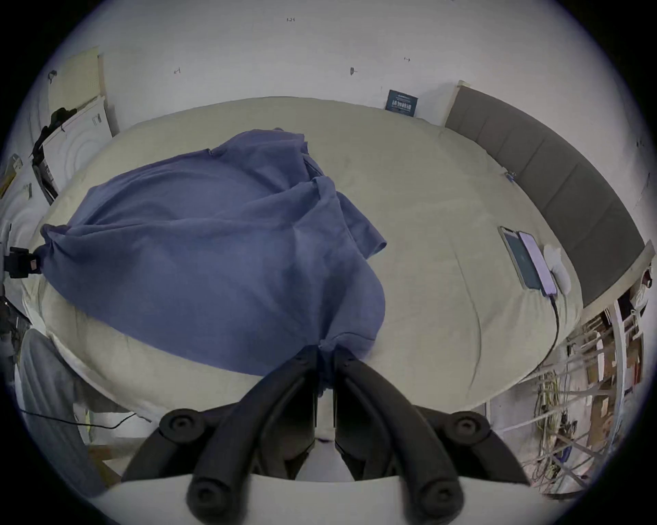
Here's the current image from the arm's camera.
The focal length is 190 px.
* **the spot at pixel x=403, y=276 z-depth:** 20 centimeters
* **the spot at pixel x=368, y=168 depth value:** 31 centimeters
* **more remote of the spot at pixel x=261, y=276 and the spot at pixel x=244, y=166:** The spot at pixel x=244, y=166
